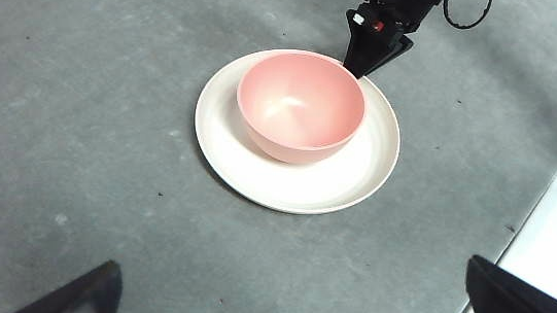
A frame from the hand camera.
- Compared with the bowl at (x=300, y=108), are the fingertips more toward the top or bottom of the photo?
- bottom
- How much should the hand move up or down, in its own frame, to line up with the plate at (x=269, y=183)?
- down: 4.0 inches
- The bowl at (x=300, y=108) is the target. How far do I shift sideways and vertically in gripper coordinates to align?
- right: 0.1 inches and down: 2.0 inches
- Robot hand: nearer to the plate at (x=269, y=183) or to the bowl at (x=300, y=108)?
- the plate
